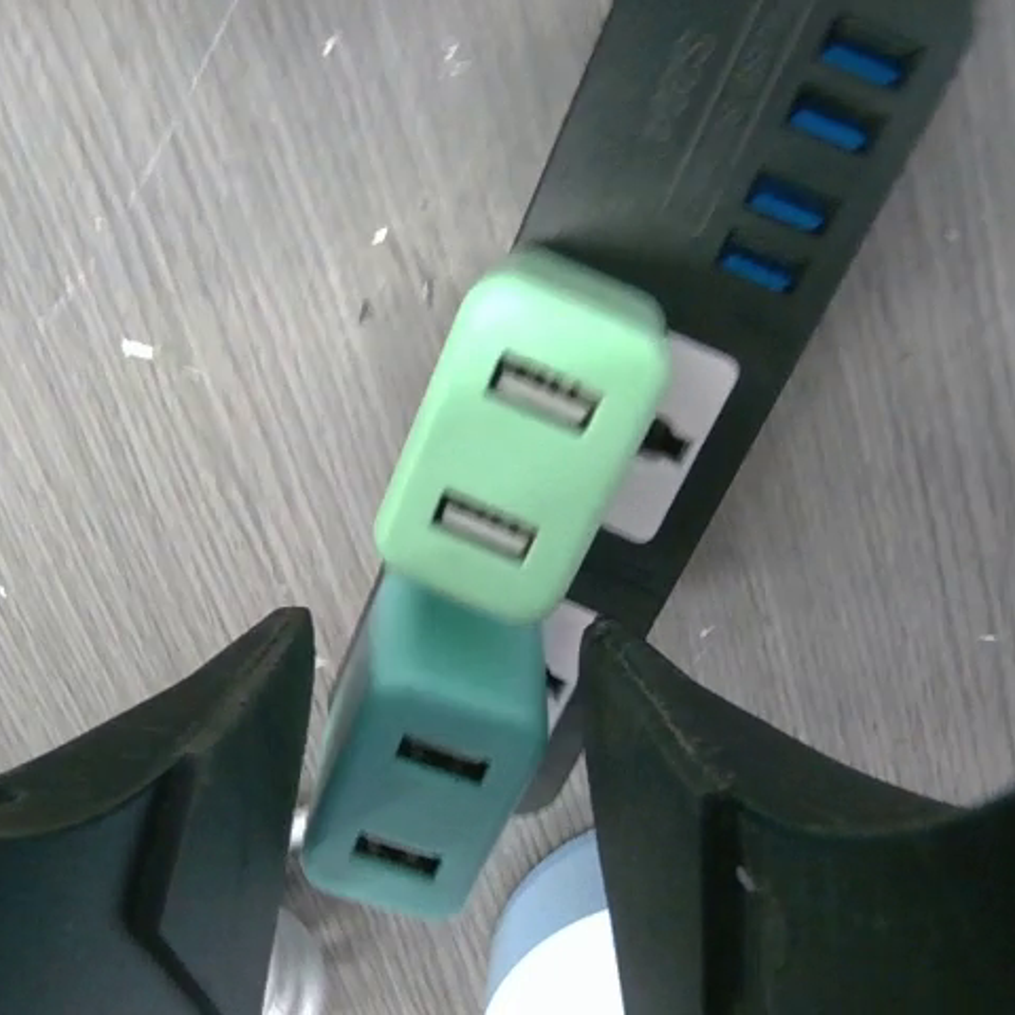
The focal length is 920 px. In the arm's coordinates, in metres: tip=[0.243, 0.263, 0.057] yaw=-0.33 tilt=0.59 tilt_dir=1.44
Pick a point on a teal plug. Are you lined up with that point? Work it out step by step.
Teal plug: at (428, 781)
Where the gripper would land: (439, 629)
Offset right in the picture ≈ 0.003 m
Offset up in the picture ≈ -0.009 m
Picture right, in the arm's axes = (cos(yaw), sin(yaw)) = (cos(-0.33), sin(-0.33)) = (0.946, -0.324)
Picture up, in the arm's axes = (-sin(yaw), cos(yaw)) = (0.324, 0.946)
Move = offset right · picture right + offset up · picture up = 0.003 · (0.946, -0.324) + (-0.009) · (0.324, 0.946) = (0.000, -0.009) m
Goal = tip + move = (0.243, 0.263) + (0.000, -0.009) = (0.243, 0.254) m
Length of the move = √(0.000² + (-0.009)²) = 0.009 m
Lined up (within 0.02 m)? 0.009 < 0.02, so yes
